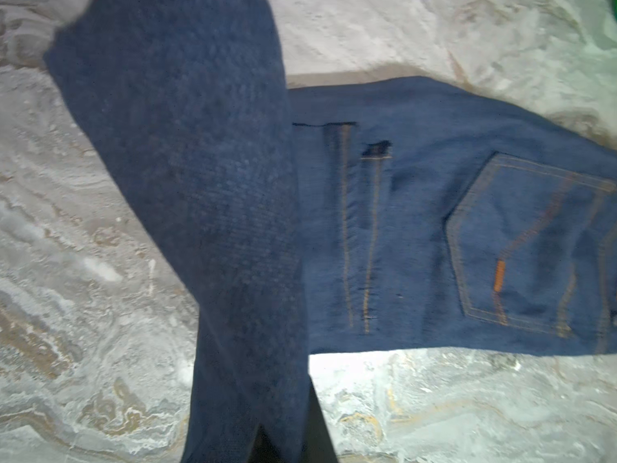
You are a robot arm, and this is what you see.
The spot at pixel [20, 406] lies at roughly 21.3 centimetres from the camera.
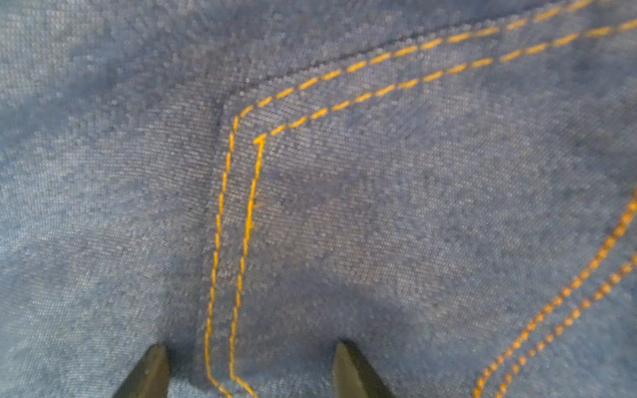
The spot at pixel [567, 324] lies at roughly 10.7 centimetres from the camera.
